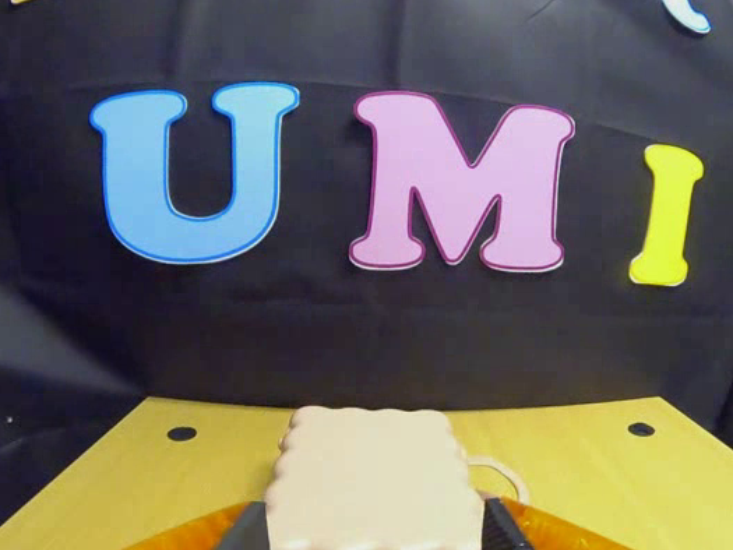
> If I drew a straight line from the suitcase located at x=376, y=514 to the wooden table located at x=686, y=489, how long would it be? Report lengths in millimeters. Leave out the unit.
539
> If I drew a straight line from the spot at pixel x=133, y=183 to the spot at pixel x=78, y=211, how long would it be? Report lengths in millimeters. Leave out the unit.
116
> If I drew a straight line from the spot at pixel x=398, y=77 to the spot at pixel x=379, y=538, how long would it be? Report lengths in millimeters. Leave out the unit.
638
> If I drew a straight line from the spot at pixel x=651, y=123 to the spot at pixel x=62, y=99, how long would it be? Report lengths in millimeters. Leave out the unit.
988
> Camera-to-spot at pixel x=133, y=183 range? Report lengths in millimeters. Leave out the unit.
599
